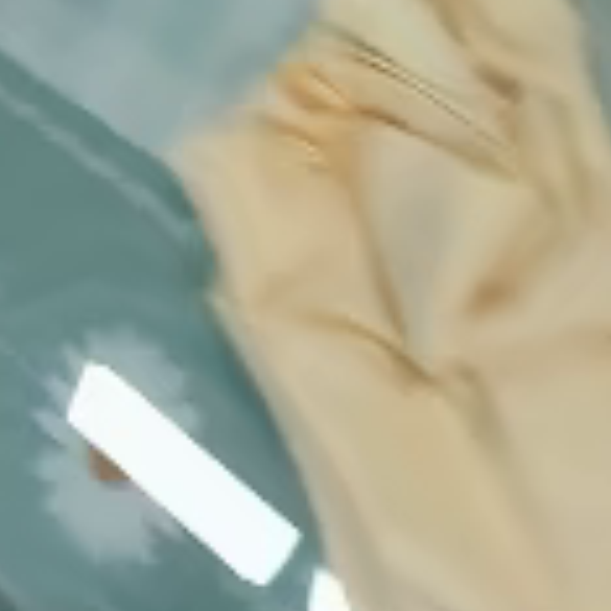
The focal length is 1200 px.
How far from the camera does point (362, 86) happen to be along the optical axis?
0.43m

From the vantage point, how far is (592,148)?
0.38m

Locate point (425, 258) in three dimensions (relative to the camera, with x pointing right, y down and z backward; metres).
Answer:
(0.041, -0.016, -0.413)

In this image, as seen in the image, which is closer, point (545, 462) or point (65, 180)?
point (545, 462)

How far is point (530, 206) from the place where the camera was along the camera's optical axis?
0.39 m

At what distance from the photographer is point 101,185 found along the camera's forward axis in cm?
54.3

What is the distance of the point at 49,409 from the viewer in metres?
0.58

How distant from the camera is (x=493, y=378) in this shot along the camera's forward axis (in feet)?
1.34

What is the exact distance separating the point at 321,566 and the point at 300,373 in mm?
87

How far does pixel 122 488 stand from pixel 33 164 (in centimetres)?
16.0

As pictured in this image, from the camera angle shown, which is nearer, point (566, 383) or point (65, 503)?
point (566, 383)

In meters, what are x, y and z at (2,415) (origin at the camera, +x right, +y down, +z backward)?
(-0.156, 0.056, -0.609)

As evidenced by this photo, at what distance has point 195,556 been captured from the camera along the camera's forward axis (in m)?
0.53

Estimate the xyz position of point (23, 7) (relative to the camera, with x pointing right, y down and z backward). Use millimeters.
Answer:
(-131, -138, -570)

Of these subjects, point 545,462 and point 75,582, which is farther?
point 75,582

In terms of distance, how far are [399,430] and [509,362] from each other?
50mm

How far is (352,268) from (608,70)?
11.2 centimetres

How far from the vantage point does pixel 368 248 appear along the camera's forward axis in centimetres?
43.6

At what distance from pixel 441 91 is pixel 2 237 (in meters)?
0.27

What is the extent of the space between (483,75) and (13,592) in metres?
0.38

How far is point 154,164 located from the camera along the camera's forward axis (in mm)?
520
